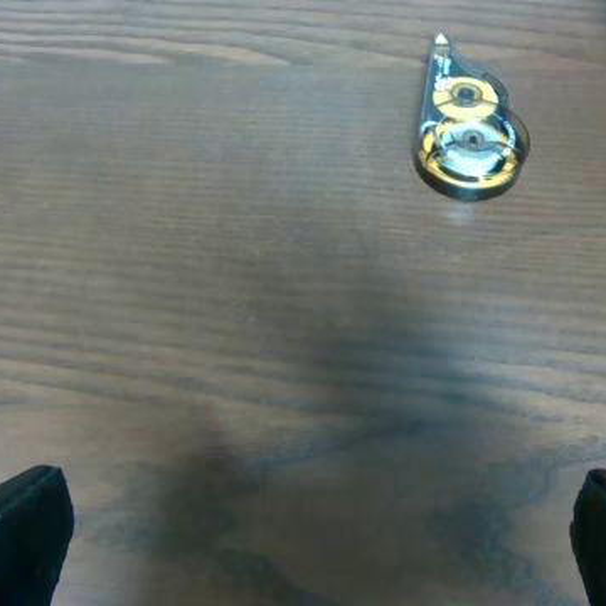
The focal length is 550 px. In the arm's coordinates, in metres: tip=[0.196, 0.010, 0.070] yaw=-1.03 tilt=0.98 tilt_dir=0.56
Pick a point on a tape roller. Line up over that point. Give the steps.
Tape roller: at (472, 143)
Where the gripper would land: (319, 549)
Gap right in the image ≈ 0.064 m
Gap up in the image ≈ 0.154 m
Image right, in the arm's axes = (cos(yaw), sin(yaw)) = (cos(-1.03), sin(-1.03)) = (0.515, -0.857)
Image up, in the arm's axes = (-sin(yaw), cos(yaw)) = (0.857, 0.515)
Move = gap right × image right + gap up × image up = 0.064 × (0.515, -0.857) + 0.154 × (0.857, 0.515) = (0.165, 0.024) m
Target = tip + move = (0.196, 0.010) + (0.165, 0.024) = (0.361, 0.034) m
Length of the move = √(0.165² + 0.024²) = 0.167 m
Lined up before moving (within 0.02 m)? 0.167 ≥ 0.02, so no
